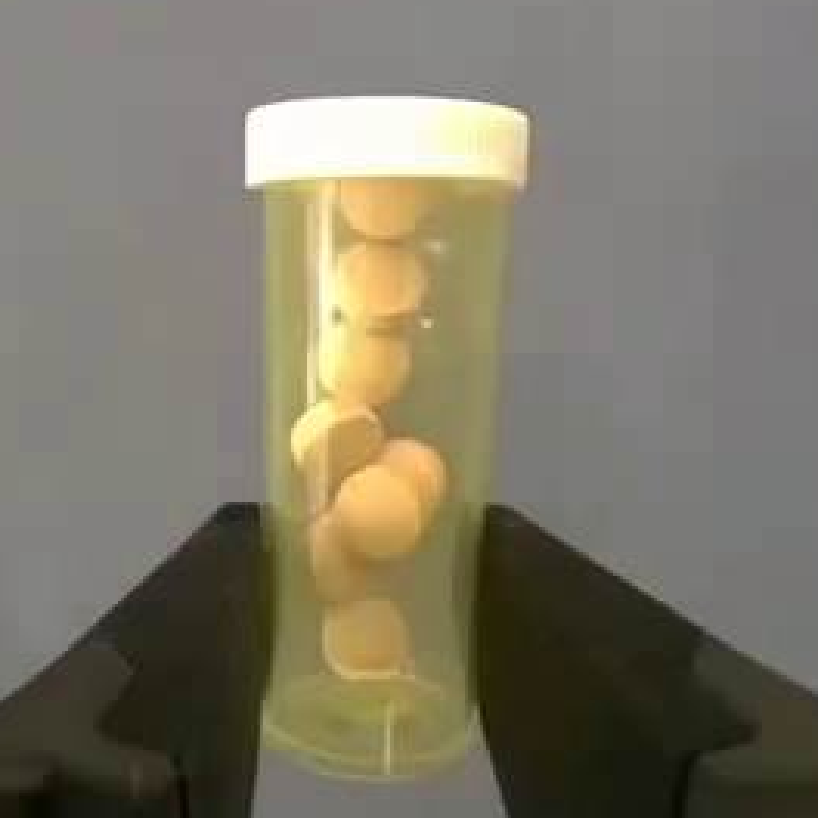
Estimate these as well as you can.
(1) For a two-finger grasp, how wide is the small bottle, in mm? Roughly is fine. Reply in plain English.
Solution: Roughly 22 mm.
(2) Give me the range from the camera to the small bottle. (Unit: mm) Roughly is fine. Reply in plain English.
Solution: Estimated at 85 mm.
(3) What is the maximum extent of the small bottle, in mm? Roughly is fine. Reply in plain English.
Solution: 61 mm end to end.
